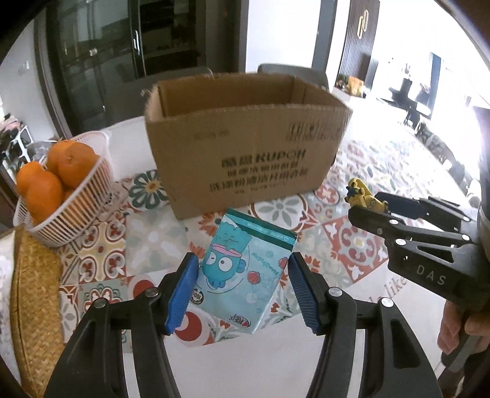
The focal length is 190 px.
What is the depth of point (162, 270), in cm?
20.9
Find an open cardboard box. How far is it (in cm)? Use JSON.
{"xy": [245, 138], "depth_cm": 17.7}
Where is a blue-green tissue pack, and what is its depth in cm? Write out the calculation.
Pixel: (242, 272)
Edges: (204, 255), (276, 285)
Size in pixels = √((276 - 204)² + (285 - 255)²) = 78 px
Actual size ≈ 4.9 cm
Depth = focal length × actual size / size in pixels = 190 × 4.9 / 78 = 11.9 cm
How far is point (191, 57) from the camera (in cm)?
109.8
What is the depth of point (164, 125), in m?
0.140
